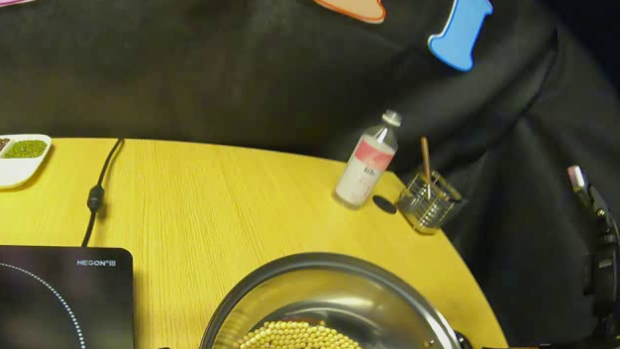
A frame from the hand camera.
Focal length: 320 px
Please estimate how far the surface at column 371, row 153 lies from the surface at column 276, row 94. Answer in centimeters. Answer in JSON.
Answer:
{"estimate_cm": 19.2}
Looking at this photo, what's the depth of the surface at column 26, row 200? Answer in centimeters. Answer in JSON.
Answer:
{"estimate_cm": 27.4}
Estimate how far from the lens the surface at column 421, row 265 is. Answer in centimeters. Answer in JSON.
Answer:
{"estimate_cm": 48.4}
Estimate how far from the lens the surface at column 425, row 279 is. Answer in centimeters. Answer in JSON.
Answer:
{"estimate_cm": 45.9}
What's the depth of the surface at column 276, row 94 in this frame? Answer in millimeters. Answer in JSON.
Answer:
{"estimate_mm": 536}
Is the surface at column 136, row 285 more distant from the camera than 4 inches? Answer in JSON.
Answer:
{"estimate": true}
